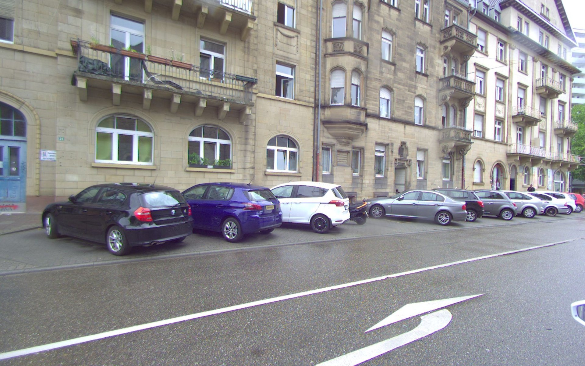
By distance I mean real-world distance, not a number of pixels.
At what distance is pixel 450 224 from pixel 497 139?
778 inches

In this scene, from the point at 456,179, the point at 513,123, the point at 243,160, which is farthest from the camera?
the point at 513,123

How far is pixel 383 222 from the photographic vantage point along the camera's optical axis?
12085 millimetres

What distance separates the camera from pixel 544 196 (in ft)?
63.9

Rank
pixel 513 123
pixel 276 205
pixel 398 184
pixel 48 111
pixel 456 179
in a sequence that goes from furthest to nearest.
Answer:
pixel 513 123 → pixel 456 179 → pixel 398 184 → pixel 48 111 → pixel 276 205

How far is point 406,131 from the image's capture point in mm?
20902

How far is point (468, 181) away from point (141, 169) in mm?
24724

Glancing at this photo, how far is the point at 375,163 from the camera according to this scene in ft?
67.2

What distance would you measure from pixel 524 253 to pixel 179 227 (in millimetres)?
8128

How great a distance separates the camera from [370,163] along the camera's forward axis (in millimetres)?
19106

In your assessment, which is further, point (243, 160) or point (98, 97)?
point (243, 160)

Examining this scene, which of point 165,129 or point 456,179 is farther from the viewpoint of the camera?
point 456,179

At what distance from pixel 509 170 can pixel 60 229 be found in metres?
35.6

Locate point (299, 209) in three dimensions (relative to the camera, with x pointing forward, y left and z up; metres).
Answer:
(9.83, -0.16, -0.75)

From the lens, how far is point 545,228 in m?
11.9

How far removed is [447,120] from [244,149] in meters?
17.5

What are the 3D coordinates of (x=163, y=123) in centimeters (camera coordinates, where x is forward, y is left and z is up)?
(1223, 535, 240)

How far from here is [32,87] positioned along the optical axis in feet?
34.1

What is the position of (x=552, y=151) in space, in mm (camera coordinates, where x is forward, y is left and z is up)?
(34807, -29862, 3808)

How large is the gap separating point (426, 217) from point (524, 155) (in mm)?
23810

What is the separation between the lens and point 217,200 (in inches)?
317

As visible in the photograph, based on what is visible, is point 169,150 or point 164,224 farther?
point 169,150

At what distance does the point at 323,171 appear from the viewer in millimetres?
17485
